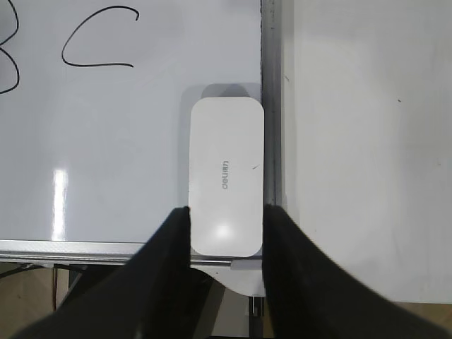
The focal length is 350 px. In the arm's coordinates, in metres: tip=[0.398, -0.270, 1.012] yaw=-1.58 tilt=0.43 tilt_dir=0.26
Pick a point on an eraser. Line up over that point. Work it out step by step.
Eraser: pixel (226, 155)
Where the gripper would land: (244, 186)
Gap right in the image ~ -0.015 m
Gap up in the image ~ 0.025 m
Image right, in the arm's axes = (cos(yaw), sin(yaw)) = (cos(-1.58), sin(-1.58)) = (-0.009, -1.000)
Image up, in the arm's axes = (-sin(yaw), cos(yaw)) = (1.000, -0.009)
Move = gap right * image right + gap up * image up = -0.015 * (-0.009, -1.000) + 0.025 * (1.000, -0.009) = (0.025, 0.015) m
New position = tip + move = (0.398, -0.270) + (0.025, 0.015) = (0.423, -0.255) m
Length of the move = sqrt(0.025**2 + 0.015**2) = 0.029 m
Lined up already (within 0.02 m)? 0.029 >= 0.02, so no
